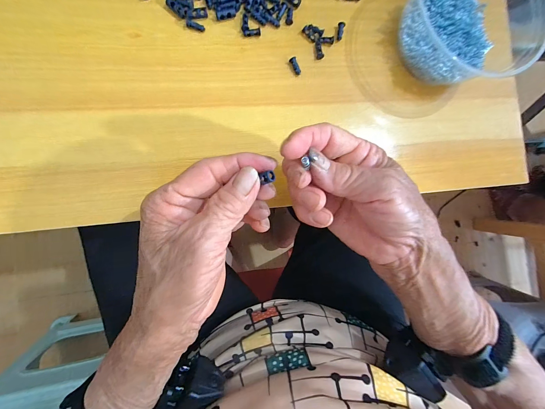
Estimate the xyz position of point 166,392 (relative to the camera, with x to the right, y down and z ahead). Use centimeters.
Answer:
(-8.2, 14.6, 19.1)

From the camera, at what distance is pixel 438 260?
185mm

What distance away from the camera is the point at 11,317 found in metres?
0.636

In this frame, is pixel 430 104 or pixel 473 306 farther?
pixel 430 104

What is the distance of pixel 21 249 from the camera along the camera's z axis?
632mm

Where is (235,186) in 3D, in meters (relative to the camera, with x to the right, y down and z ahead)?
(-0.023, -0.011, 0.154)

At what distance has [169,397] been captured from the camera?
0.627 ft

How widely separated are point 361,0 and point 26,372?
0.782 metres

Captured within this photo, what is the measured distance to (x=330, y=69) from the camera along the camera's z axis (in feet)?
0.834

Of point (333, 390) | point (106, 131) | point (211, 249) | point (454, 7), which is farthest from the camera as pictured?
point (454, 7)

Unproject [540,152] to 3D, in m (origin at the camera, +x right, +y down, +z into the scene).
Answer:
(0.984, -0.191, 0.900)

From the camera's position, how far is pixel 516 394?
204mm

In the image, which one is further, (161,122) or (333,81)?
(333,81)

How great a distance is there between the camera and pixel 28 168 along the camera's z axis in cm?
20.4

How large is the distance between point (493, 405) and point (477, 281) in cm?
79.3

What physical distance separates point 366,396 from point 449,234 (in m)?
0.858

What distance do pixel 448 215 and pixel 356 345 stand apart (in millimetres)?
758

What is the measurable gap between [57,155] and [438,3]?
0.389 meters

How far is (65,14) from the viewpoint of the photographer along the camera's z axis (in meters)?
0.213

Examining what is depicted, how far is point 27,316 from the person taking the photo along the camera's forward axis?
653mm

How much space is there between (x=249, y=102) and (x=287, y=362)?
24.8 cm

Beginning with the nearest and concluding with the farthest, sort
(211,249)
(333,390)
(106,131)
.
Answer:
(211,249) < (333,390) < (106,131)
